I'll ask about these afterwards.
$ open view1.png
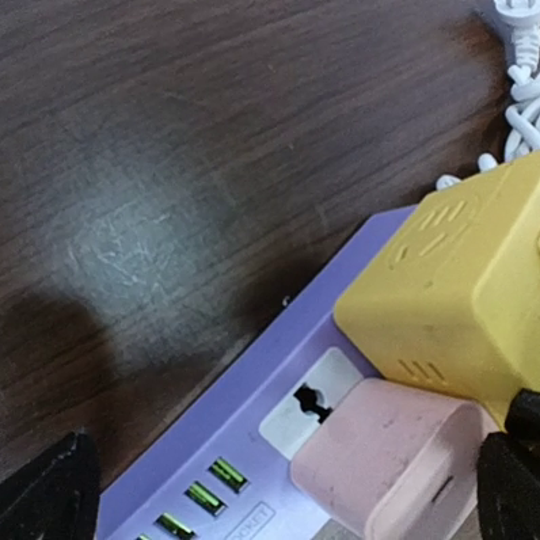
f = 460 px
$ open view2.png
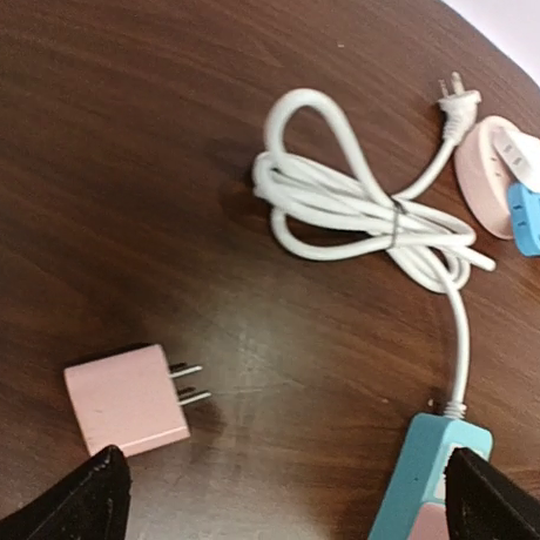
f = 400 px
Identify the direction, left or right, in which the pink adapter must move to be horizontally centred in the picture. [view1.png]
left
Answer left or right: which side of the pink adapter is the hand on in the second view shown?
right
